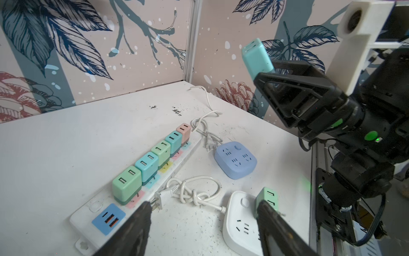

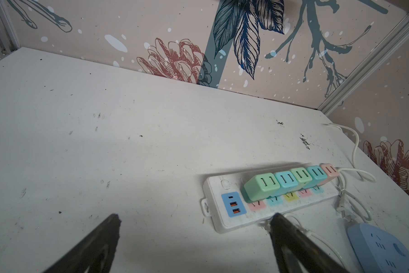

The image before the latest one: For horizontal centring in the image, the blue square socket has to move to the right.
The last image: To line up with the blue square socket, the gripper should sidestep right.
